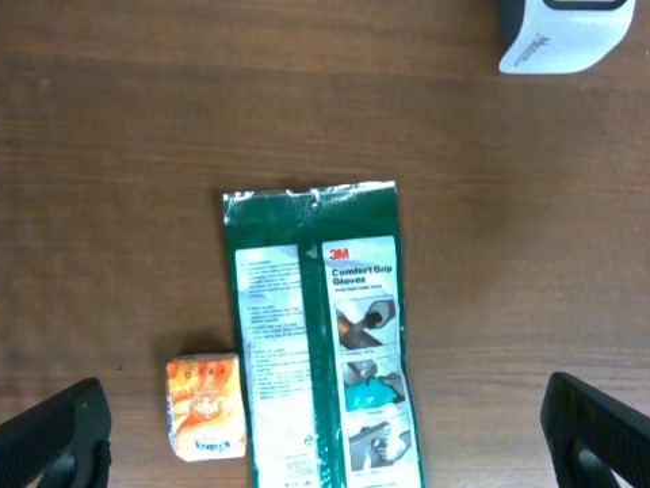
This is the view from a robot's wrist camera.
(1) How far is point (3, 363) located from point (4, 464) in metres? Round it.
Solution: 0.34 m
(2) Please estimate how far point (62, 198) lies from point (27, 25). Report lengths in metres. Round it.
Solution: 0.14 m
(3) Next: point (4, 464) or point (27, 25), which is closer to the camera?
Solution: point (4, 464)
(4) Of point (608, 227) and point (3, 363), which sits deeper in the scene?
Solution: point (608, 227)
